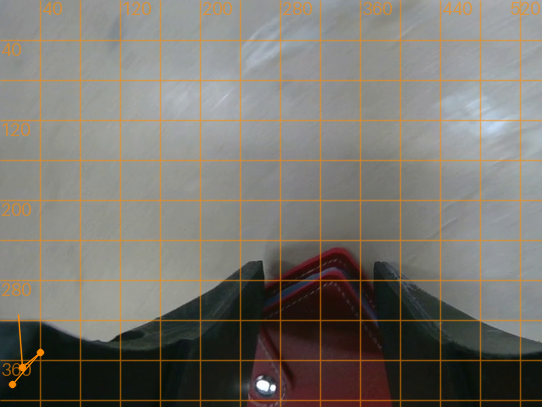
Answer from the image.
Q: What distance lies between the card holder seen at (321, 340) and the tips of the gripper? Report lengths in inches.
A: 1 inch
